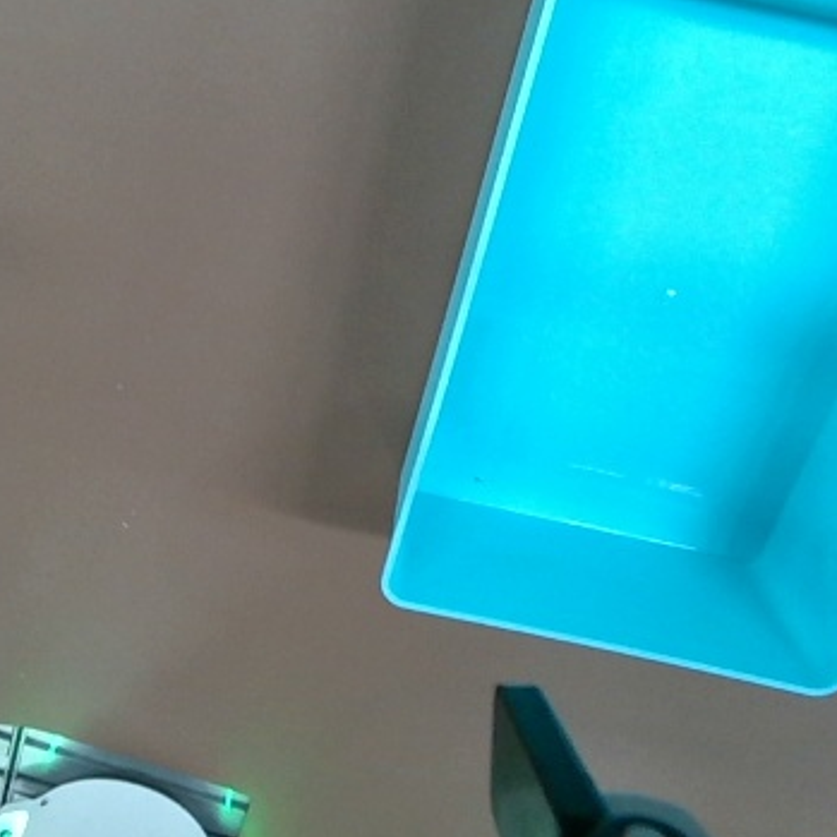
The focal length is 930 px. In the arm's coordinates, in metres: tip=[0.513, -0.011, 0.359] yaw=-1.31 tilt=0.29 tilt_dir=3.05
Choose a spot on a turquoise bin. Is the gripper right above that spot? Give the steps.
Turquoise bin: at (751, 312)
Spot straight below the gripper: (335, 218)
Offset right in the picture: about 0.224 m
Offset up in the picture: about -0.045 m
Picture right, in the arm's axes = (cos(yaw), sin(yaw)) = (cos(-1.31), sin(-1.31)) = (0.258, -0.966)
Picture up, in the arm's axes = (-sin(yaw), cos(yaw)) = (0.966, 0.258)
Move = offset right * picture right + offset up * picture up = 0.224 * (0.258, -0.966) + (-0.045) * (0.966, 0.258) = (0.014, -0.228) m
New position = tip + move = (0.513, -0.011) + (0.014, -0.228) = (0.527, -0.239) m
Length of the move = sqrt(0.014^2 + (-0.228)^2) = 0.228 m
Lined up (within 0.02 m)? 0.228 >= 0.02, so no
